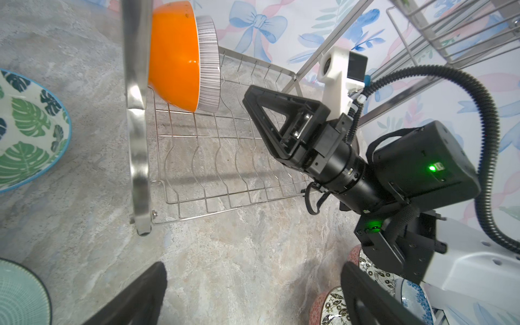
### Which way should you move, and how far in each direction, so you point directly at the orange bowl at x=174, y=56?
Left: 8 cm / up: 10 cm

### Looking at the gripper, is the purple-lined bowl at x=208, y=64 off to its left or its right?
Left

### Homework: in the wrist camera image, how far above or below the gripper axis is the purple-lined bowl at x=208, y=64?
Up: 9 cm

